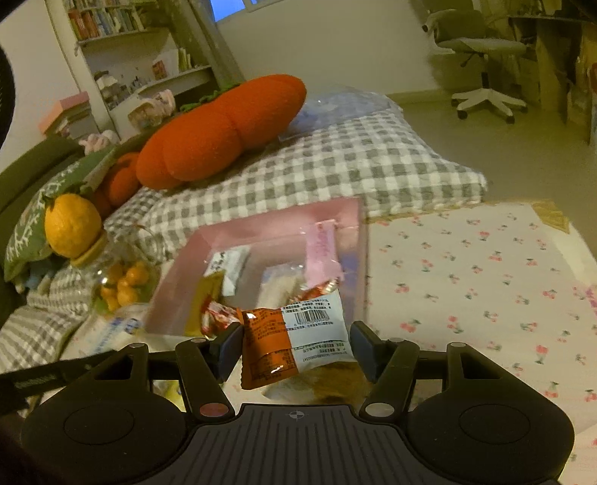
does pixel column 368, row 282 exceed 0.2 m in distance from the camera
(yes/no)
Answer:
yes
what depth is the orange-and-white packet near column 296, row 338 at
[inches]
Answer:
5.0 in
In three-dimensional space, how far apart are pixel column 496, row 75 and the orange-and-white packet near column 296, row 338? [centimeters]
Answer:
228.8 cm
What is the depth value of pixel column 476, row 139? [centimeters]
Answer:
118.3 cm
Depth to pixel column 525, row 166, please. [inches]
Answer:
35.8 in
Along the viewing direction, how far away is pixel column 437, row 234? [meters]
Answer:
0.308 m
